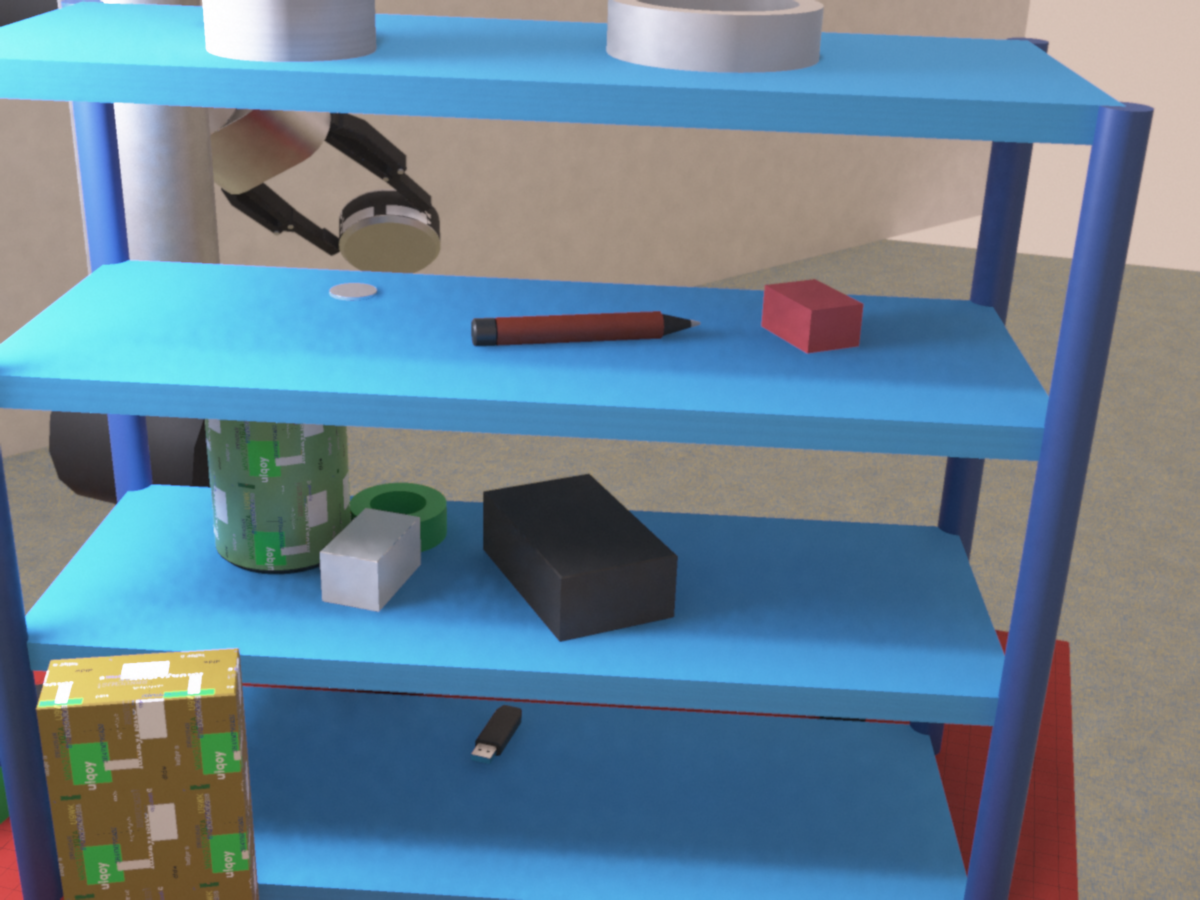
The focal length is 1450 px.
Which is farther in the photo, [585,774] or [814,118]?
[585,774]

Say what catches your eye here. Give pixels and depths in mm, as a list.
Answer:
- plug [497, 733]: 878 mm

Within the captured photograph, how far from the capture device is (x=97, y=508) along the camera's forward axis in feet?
10.280

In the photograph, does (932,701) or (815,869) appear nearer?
(932,701)

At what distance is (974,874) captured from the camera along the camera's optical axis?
730 mm

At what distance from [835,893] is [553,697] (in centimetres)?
19.8

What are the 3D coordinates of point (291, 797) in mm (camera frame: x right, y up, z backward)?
(-176, -199, -830)

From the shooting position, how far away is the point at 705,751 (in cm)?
88.4

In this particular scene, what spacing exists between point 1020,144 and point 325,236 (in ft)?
2.134

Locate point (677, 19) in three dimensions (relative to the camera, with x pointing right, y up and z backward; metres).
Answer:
(0.033, 0.183, -0.619)

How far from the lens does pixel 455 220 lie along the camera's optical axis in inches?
157.63

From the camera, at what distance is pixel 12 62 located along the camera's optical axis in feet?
1.959

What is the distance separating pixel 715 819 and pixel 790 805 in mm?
47

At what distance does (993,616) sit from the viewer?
2.835 m

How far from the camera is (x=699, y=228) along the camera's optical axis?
183.76 inches

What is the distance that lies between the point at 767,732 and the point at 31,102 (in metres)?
2.760

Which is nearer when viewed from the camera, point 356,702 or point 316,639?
point 316,639

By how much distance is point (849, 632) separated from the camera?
2.445 feet
